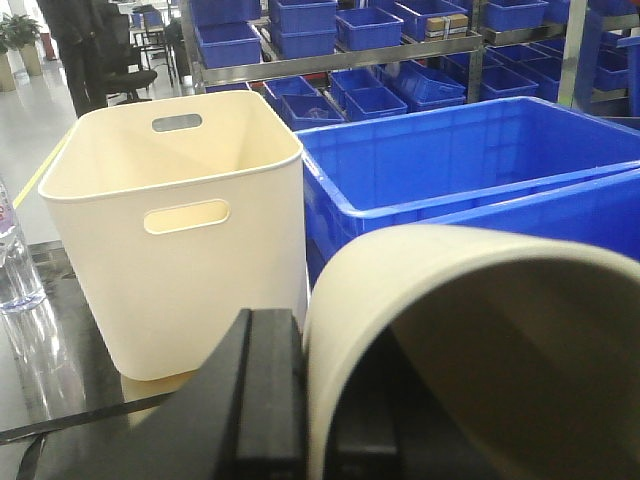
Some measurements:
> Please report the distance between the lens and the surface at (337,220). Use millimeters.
560 millimeters
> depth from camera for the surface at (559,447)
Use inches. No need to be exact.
6 inches
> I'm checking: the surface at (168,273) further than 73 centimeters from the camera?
no
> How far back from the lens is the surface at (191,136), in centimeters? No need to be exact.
76 centimeters
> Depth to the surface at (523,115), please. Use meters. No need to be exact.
0.84 meters
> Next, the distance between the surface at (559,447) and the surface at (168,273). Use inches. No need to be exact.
16 inches
